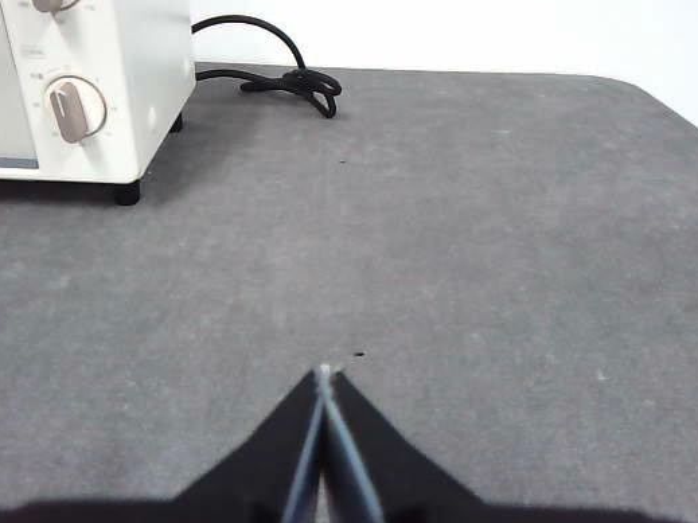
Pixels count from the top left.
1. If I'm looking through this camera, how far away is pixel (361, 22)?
74.0 centimetres
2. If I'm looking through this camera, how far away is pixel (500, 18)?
74.4 centimetres
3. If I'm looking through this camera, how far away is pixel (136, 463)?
25.2 centimetres
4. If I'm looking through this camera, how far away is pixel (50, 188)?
44.4 centimetres
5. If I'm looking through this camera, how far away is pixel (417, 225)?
43.7 centimetres
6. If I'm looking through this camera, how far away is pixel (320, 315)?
34.4 centimetres
